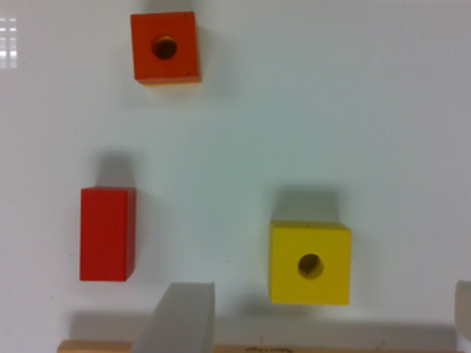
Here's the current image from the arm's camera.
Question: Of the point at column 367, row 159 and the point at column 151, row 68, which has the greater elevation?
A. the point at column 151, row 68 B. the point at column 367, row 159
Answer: A

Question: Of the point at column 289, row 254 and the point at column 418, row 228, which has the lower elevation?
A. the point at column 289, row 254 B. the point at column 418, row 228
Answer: B

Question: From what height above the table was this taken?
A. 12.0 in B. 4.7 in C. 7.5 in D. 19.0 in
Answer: A

